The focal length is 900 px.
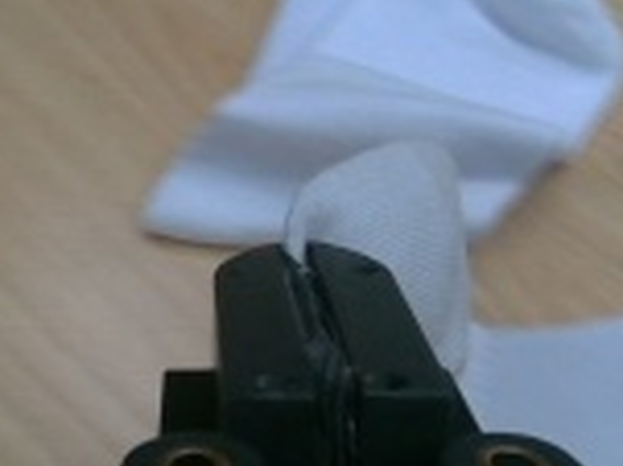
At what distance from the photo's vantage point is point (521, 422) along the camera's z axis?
0.728 ft

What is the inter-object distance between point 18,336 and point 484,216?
0.422 feet

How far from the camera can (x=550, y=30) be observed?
28.8 cm

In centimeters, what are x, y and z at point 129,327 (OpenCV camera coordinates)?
(-4.8, 2.5, 23.3)

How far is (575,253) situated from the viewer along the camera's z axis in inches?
9.93

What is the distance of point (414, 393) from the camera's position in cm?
7.6

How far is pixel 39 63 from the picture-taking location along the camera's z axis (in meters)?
0.289

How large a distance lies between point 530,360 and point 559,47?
0.108m

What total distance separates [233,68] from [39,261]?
3.61 inches

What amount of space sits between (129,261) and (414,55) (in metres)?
0.109

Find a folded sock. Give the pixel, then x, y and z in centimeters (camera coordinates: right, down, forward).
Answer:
[418,63], at (3.2, -5.1, 28.2)

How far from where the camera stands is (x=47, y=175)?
0.860 feet

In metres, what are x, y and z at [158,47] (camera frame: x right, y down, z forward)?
(-0.051, -0.061, 0.295)

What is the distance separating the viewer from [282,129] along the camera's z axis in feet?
0.777

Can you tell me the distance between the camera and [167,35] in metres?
0.298
